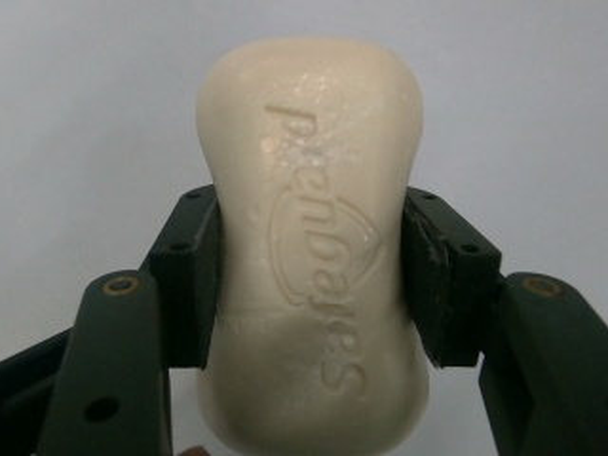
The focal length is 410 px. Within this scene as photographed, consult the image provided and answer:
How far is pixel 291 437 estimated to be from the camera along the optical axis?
0.083 m

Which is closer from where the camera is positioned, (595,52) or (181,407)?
(181,407)

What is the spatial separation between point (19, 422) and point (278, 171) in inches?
2.42

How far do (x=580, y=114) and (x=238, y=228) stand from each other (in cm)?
15.3

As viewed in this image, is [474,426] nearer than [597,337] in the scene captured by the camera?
No

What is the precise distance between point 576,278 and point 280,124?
13.8 centimetres

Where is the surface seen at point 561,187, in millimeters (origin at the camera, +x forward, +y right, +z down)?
(163, 98, -16)

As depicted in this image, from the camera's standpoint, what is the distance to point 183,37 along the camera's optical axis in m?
0.158

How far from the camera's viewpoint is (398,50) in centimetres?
16.4

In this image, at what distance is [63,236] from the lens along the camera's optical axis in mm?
145

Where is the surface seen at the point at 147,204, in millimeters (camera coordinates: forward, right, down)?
(149, -58, -9)

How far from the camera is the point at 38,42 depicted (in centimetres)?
15.2

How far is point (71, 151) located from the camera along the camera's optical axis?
0.149 meters

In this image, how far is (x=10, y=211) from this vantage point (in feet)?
0.472

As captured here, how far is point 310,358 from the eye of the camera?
0.084 metres

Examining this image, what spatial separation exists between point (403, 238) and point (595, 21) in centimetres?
14.9

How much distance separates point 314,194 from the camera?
3.31 inches

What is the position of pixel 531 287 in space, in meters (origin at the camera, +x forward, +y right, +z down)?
(0.076, 0.040, 0.011)

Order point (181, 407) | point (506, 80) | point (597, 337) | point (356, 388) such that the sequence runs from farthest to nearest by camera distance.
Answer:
point (506, 80)
point (181, 407)
point (356, 388)
point (597, 337)

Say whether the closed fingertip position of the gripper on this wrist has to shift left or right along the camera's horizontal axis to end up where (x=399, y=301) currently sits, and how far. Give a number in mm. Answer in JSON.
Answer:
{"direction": "right", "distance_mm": 22}

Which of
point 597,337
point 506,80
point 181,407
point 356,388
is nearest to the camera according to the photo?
point 597,337

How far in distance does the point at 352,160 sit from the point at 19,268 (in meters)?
0.129

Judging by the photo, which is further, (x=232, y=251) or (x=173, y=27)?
(x=173, y=27)

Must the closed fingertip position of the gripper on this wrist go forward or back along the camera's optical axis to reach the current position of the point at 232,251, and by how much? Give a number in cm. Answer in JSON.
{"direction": "back", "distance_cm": 1.9}

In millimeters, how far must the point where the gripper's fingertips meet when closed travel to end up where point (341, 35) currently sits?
91

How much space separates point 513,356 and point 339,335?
0.031 m

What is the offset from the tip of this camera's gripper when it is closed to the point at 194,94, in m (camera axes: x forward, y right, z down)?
(0.048, -0.041, -0.047)
